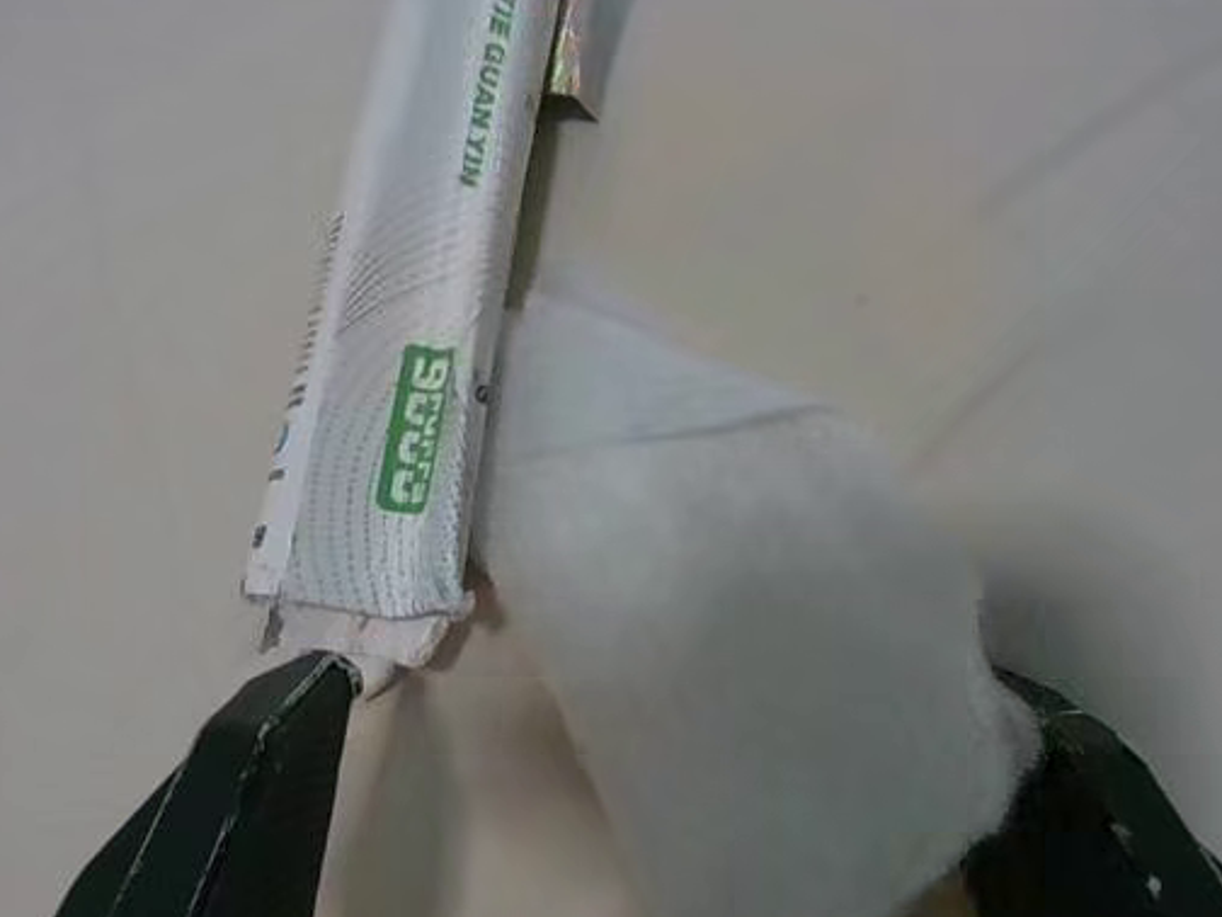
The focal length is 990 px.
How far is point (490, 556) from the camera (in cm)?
11.6
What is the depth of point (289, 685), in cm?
9.5
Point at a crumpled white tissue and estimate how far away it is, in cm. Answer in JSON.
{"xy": [777, 680], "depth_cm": 9.5}
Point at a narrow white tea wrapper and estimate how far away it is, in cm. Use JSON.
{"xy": [396, 389], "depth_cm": 11.9}
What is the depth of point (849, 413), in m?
0.118
